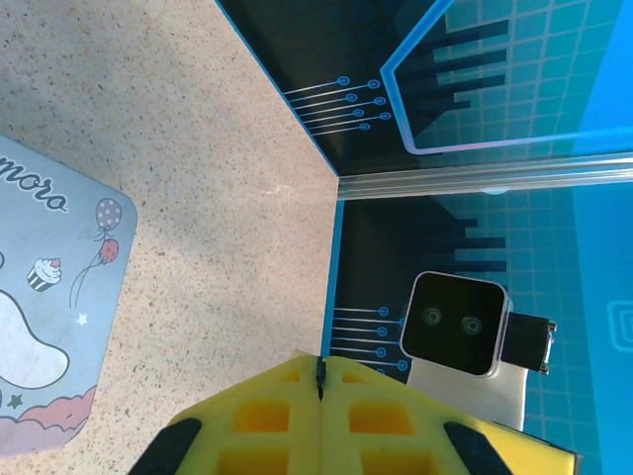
Seen from the camera, point (330, 118) lies at a depth of 0.63 m.
Of point (563, 138) and point (108, 151), the one nearer the lens is point (108, 151).
The difference in camera distance, point (112, 105) minus point (313, 436), is 0.24 m.
In this photo, of point (4, 314) and point (310, 403), the more distant one is point (4, 314).
A straight line from point (313, 436) to point (108, 151) would be 0.30 m long.
Going straight from point (310, 403) to point (330, 118) covers 0.61 m.
The distance from point (112, 105) to point (563, 138) is 0.64 m.
